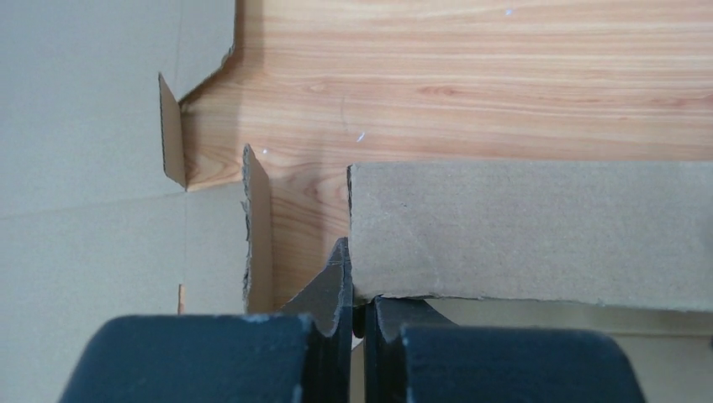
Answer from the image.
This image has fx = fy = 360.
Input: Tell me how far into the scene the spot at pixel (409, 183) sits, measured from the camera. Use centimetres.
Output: roughly 11 cm
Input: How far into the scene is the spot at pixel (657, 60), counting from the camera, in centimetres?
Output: roughly 21 cm
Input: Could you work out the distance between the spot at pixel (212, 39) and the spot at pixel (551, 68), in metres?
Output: roughly 0.22 m
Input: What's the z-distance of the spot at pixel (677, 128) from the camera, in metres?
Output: roughly 0.20 m
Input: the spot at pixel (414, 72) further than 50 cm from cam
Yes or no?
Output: no
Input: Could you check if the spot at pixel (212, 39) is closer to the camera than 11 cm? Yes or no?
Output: no
